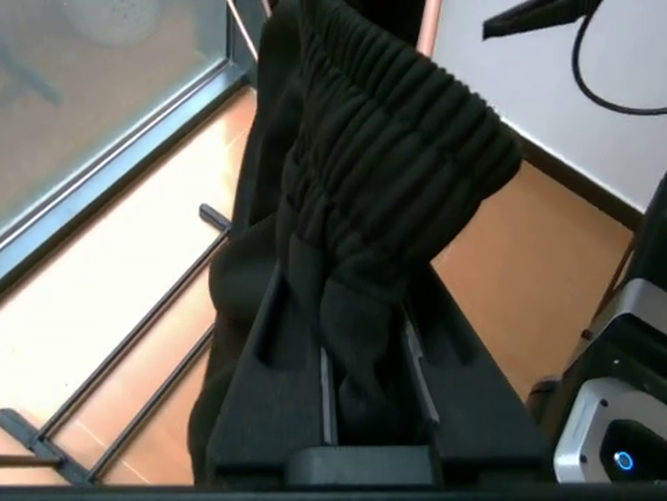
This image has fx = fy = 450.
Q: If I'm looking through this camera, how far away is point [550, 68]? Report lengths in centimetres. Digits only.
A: 155.6
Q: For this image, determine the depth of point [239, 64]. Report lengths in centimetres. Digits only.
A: 170.3
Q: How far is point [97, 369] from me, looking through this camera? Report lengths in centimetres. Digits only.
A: 121.0
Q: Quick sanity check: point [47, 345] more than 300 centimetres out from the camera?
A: No.
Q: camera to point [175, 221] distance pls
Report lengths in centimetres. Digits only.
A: 145.4
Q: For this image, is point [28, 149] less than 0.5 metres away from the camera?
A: No.
